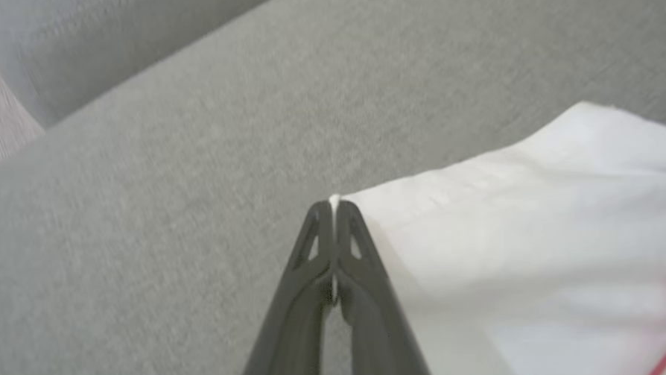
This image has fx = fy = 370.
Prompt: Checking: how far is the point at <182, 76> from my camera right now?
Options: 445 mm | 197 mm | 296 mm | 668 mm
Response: 197 mm

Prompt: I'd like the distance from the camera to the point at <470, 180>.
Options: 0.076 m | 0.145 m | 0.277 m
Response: 0.145 m

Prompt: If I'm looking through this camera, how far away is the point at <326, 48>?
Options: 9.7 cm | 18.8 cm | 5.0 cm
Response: 18.8 cm

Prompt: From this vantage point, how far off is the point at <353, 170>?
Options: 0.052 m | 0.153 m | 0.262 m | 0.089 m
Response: 0.153 m

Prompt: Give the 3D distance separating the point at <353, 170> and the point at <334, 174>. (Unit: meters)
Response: 0.008 m

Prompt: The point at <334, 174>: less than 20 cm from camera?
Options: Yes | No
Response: Yes

